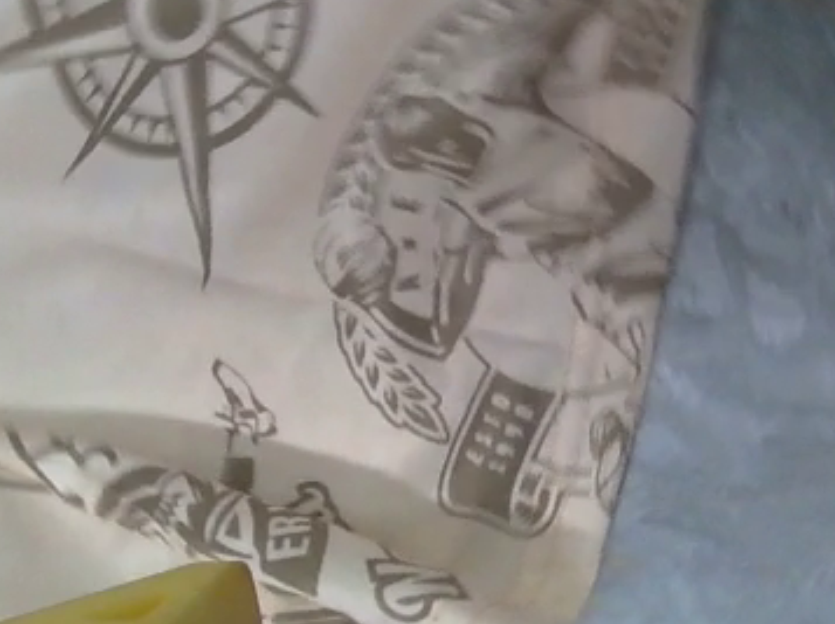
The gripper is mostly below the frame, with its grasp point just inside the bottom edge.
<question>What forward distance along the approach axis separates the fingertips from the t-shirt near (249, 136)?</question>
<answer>5.6 in</answer>
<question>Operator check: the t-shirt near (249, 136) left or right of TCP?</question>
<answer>Left</answer>
